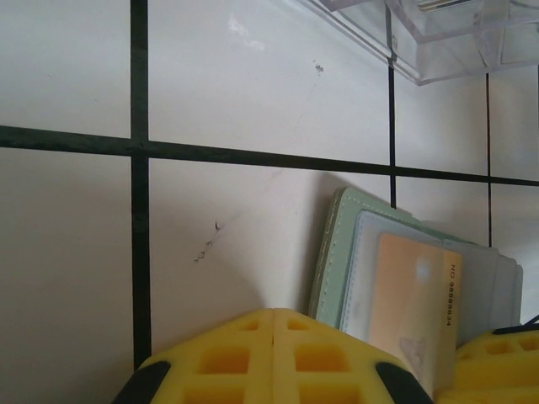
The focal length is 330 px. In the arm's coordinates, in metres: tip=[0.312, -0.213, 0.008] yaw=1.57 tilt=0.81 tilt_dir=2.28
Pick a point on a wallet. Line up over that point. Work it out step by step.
Wallet: at (330, 252)
Spot straight below the gripper: (266, 322)
Gap right in the image ≈ 0.019 m
Gap up in the image ≈ 0.019 m
Image right, in the arm's axes = (cos(yaw), sin(yaw)) = (cos(1.57), sin(1.57)) = (0.001, 1.000)
Image up, in the arm's axes = (-sin(yaw), cos(yaw)) = (-1.000, 0.001)
Move = gap right × image right + gap up × image up = 0.019 × (0.001, 1.000) + 0.019 × (-1.000, 0.001) = (-0.019, 0.019) m
New position = tip + move = (0.312, -0.213) + (-0.019, 0.019) = (0.293, -0.194) m
Distance to move = √((-0.019)² + 0.019²) = 0.027 m
Lined up before moving (within 0.02 m)? 0.027 ≥ 0.02, so no
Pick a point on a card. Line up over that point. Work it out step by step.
Card: at (413, 286)
Spot straight below the gripper: (266, 322)
Gap right in the image ≈ 0.060 m
Gap up in the image ≈ 0.004 m
Image right, in the arm's axes = (cos(yaw), sin(yaw)) = (cos(1.57), sin(1.57)) = (0.001, 1.000)
Image up, in the arm's axes = (-sin(yaw), cos(yaw)) = (-1.000, 0.001)
Move = gap right × image right + gap up × image up = 0.060 × (0.001, 1.000) + 0.004 × (-1.000, 0.001) = (-0.004, 0.060) m
New position = tip + move = (0.312, -0.213) + (-0.004, 0.060) = (0.308, -0.153) m
Distance to move = √((-0.004)² + 0.060²) = 0.060 m
Lined up before moving (within 0.02 m)? 0.060 ≥ 0.02, so no
